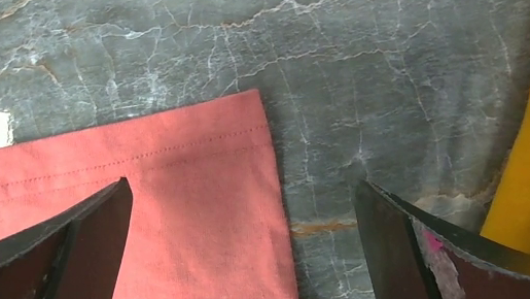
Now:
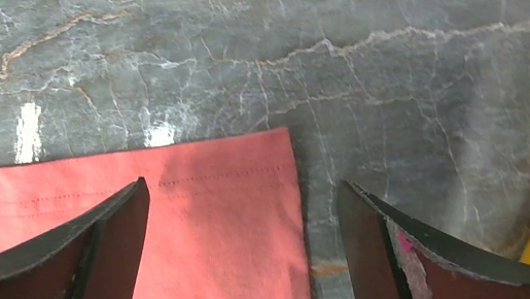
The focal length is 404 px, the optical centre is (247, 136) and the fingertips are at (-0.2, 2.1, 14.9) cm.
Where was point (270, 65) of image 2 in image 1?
[236, 27]
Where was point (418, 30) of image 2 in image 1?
out of view
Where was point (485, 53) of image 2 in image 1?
[446, 0]
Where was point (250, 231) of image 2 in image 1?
[228, 197]
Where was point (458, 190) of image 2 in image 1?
[430, 139]
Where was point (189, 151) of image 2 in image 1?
[160, 121]
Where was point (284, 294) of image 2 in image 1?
[267, 258]
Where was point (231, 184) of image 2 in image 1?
[205, 151]
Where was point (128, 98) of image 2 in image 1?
[93, 72]
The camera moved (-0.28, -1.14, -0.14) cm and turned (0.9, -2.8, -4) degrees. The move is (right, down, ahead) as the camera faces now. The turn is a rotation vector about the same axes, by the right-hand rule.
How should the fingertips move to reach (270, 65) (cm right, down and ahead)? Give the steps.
In image 1: (236, 27)
Lens distortion: small
With the camera's turn undone = (236, 27) rotated by (-0.9, 2.8, 4) degrees = (263, 34)
Shift in y = 34 - 65 = -31 px
Pixels from centre = 34 - 136 = -102 px
Depth = (focal length * move down - pixels from centre * move ahead) / shift = (404 * (-1.14) - (-102) * (-0.14)) / (-31) = (-460.56 - 14.28) / (-31) = -474.84 / (-31) = 15.3 cm
Right of the camera = (x - centre x) * depth / focal length = (270 - 247) * 15.3 / 404 = 0.9 cm
Down from the camera = (y - centre y) * depth / focal length = (65 - 136) * 15.3 / 404 = -2.7 cm
From the fingertips = (right, down, depth) - fingertips = (0.9, -2.7, 15.3) - (-0.2, 2.1, 14.9) = (1.1, -4.8, 0.4) cm
Between the fingers? no
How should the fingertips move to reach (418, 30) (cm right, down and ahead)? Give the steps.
In image 1: out of view, so can't triangulate
Depth by eye ≈ 14.1 cm
Right of the camera = (x - centre x) * depth / focal length = (418 - 247) * 14.1 / 404 = 6.0 cm
Down from the camera = (y - centre y) * depth / focal length = (30 - 136) * 14.1 / 404 = -3.7 cm
From the fingertips = (right, down, depth) - fingertips = (6.0, -3.7, 14.1) - (-0.2, 2.1, 14.9) = (6.2, -5.8, -0.8) cm
Between the fingers? no
